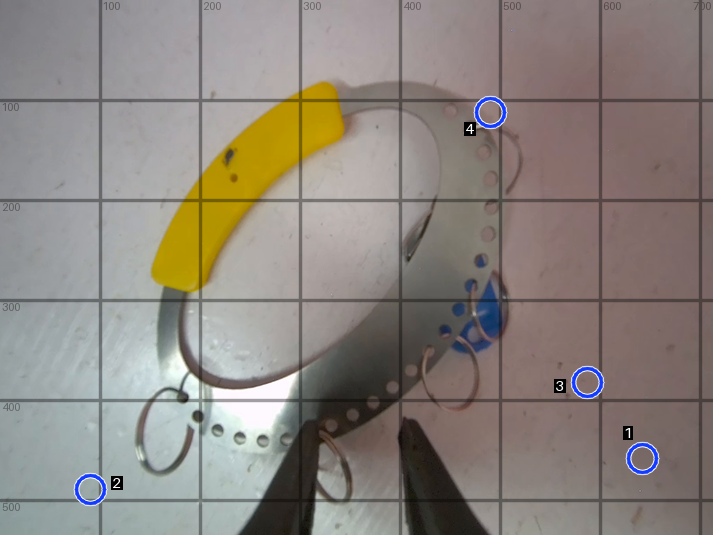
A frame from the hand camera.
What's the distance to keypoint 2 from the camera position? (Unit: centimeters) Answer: 10.5 centimeters
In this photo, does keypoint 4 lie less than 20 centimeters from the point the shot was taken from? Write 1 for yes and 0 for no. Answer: 1
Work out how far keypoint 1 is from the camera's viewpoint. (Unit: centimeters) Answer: 11.4 centimeters
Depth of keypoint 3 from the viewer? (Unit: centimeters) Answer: 11.1 centimeters
